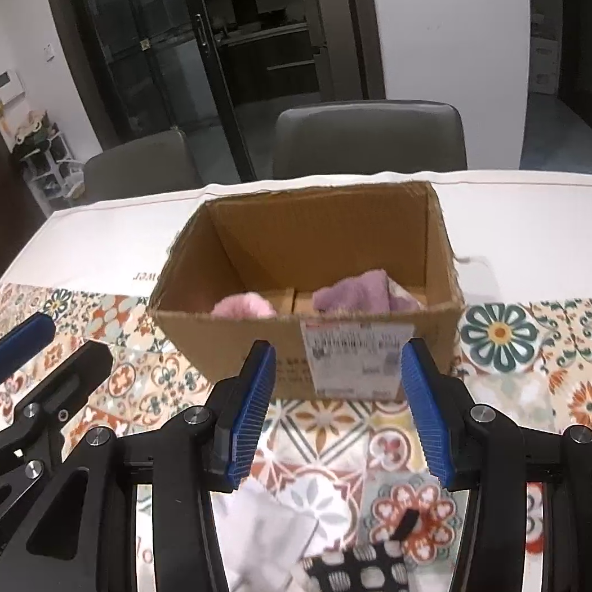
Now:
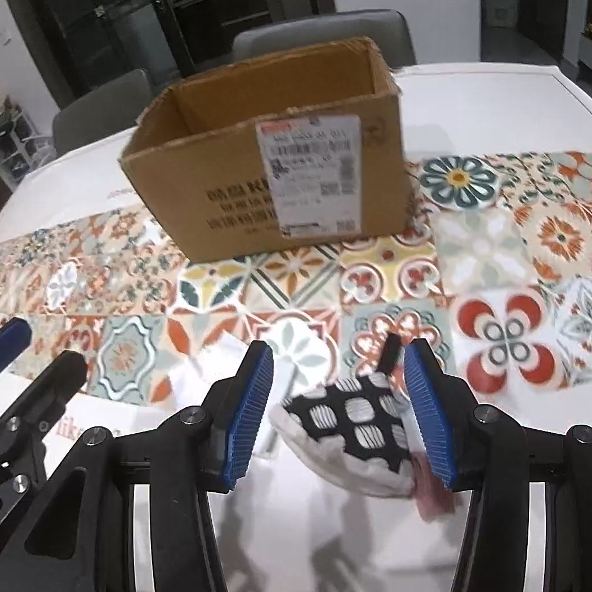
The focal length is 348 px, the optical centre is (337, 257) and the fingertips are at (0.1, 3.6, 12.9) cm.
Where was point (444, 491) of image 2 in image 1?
out of view
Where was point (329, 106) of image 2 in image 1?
[383, 316]
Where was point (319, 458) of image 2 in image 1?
out of view
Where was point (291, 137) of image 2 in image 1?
[338, 335]
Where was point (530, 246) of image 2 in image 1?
[558, 418]
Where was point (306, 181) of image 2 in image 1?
[347, 363]
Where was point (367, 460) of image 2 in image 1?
out of view
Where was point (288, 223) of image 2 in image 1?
[323, 387]
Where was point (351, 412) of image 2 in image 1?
[365, 578]
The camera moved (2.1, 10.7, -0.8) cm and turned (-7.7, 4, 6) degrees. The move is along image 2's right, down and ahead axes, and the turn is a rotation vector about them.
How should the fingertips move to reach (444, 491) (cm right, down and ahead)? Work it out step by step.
In image 1: out of view, so can't triangulate
Estimated depth ≈ 18.5 cm
Right of the camera ≈ 7.1 cm
Down from the camera ≈ 15.6 cm
Offset = (right, down, depth) − fingertips = (7.1, 15.6, 18.5) − (0.1, 3.6, 12.9) = (7.0, 12.0, 5.6) cm
Between the fingers? no
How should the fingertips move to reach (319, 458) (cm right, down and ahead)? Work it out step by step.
In image 1: out of view, so can't triangulate
Estimated depth ≈ 18.9 cm
Right of the camera ≈ -1.1 cm
Down from the camera ≈ 12.5 cm
Offset = (right, down, depth) − fingertips = (-1.1, 12.5, 18.9) − (0.1, 3.6, 12.9) = (-1.2, 8.9, 6.0) cm
Between the fingers? no
